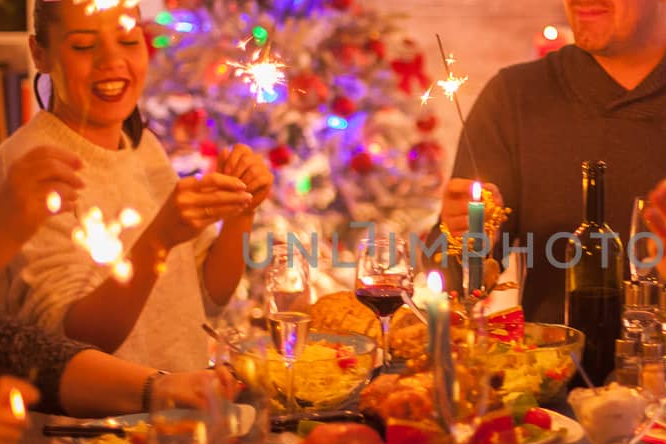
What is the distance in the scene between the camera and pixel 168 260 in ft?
10.3

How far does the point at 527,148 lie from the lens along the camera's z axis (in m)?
3.63

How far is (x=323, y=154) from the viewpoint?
586 cm

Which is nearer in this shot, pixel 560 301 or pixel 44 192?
pixel 44 192

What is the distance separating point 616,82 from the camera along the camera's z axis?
3.57m

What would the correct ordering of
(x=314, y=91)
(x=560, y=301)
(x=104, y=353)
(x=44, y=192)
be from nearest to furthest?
(x=44, y=192) → (x=104, y=353) → (x=560, y=301) → (x=314, y=91)

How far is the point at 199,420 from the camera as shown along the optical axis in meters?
1.84

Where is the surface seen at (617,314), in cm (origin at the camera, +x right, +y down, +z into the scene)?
(51, 17, 283)

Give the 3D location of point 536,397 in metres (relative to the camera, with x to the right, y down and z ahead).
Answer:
(0.32, 0.28, 2.49)

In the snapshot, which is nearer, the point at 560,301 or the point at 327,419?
the point at 327,419

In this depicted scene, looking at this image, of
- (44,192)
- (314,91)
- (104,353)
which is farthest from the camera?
(314,91)

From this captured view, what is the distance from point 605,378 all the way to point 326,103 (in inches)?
126

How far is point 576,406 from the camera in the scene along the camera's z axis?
2.24 metres

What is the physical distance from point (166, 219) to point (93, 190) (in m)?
0.34

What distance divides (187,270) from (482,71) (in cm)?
324

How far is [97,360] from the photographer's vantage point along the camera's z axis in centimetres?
253

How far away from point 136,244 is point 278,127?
2.96 meters

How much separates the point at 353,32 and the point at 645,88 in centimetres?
249

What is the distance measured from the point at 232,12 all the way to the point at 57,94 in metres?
2.79

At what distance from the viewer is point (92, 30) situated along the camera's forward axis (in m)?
3.06

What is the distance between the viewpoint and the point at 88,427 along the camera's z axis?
2.39m

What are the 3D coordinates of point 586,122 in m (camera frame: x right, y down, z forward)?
(0.57, -0.22, 3.57)

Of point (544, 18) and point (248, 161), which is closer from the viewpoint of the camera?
point (248, 161)
